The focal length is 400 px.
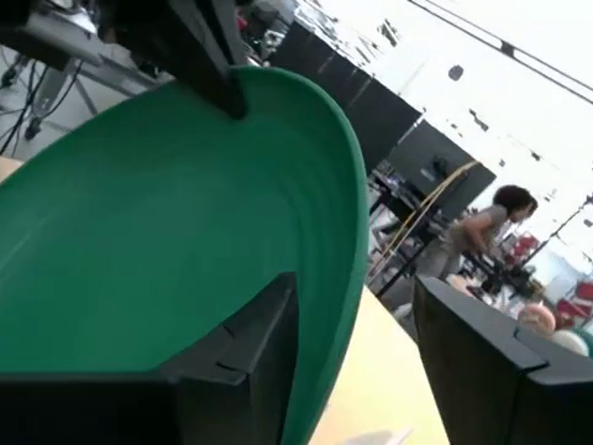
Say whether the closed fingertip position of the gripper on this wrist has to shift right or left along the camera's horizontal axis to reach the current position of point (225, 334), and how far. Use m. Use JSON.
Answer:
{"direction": "left", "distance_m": 0.030}

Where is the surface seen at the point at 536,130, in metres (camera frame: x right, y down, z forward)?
(2.326, -0.891, 3.718)

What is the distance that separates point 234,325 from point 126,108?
0.668 ft

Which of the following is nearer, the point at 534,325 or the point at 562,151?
the point at 534,325

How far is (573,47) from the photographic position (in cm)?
332.2

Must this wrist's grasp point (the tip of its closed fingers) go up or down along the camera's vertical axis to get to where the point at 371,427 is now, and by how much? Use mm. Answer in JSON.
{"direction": "down", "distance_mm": 367}

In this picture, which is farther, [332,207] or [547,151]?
[547,151]

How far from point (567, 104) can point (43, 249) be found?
4.403 meters

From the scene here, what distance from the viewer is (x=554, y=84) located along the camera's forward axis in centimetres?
361.7

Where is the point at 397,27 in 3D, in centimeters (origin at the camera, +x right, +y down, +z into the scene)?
(117.9, -227.1, 459.5)

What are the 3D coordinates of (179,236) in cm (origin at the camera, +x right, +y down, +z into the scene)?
(-5.5, 0.7, 19.5)

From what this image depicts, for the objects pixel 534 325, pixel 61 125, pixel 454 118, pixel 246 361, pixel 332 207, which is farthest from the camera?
pixel 454 118

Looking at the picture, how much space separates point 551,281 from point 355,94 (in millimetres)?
3019

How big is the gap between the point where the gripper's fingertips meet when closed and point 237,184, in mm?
104

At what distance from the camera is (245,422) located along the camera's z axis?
0.059m

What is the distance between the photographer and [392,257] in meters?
2.975

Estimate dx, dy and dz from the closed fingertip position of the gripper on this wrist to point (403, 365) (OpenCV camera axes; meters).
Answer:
(0.274, 0.369, 0.961)

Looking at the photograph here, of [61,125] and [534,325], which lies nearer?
[534,325]

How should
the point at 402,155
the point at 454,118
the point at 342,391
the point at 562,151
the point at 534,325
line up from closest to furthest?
1. the point at 342,391
2. the point at 534,325
3. the point at 402,155
4. the point at 562,151
5. the point at 454,118

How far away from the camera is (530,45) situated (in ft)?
11.523

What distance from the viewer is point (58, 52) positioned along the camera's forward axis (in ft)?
2.540

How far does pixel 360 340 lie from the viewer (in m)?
1.016

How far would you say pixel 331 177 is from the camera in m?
0.148

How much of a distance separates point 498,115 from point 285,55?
2.832 metres

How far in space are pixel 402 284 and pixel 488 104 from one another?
7.328ft

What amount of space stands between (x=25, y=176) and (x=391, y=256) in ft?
9.236

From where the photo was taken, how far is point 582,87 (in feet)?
10.988
